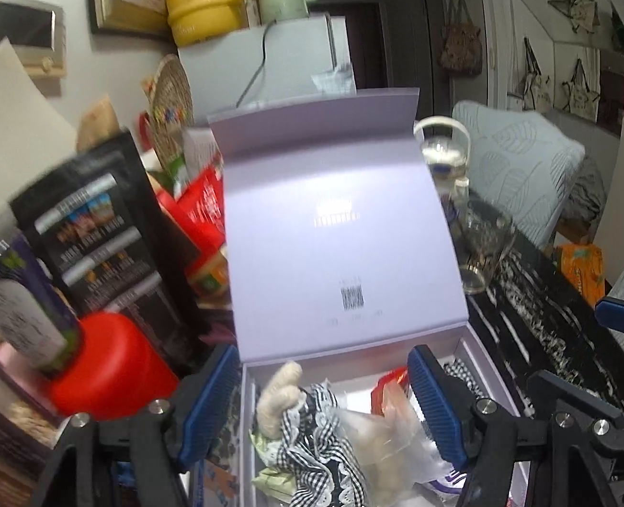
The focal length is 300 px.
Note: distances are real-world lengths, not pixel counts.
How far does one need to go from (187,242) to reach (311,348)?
15.6 cm

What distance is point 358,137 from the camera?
313mm

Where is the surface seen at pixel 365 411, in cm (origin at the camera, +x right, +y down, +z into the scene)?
(5.1, 15.2, 25.0)

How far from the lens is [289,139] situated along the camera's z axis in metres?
0.309

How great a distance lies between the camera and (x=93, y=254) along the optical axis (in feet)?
0.680

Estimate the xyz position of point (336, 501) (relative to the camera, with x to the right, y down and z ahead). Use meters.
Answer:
(0.016, 0.170, 0.148)

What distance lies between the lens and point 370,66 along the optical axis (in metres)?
3.139

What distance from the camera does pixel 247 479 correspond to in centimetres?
17.1

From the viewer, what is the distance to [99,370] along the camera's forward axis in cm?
14.8

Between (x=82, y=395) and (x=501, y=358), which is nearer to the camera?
(x=82, y=395)

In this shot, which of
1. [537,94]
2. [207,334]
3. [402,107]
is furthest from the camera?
[537,94]

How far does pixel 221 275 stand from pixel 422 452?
24.4cm

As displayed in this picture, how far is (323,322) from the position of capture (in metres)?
0.260

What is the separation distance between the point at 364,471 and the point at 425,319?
0.149m

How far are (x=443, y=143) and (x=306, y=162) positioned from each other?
23.4 centimetres

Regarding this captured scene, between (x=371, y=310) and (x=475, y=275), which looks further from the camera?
(x=475, y=275)

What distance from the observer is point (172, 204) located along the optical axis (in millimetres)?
256

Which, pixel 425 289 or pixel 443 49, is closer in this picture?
pixel 425 289

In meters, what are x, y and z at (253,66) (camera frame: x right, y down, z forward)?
(-0.177, -0.557, 0.731)

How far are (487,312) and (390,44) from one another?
377.1 centimetres

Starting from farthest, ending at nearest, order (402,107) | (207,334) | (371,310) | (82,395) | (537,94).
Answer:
(537,94), (207,334), (402,107), (371,310), (82,395)

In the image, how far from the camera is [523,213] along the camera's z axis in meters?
0.483

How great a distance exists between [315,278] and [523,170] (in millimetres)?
535
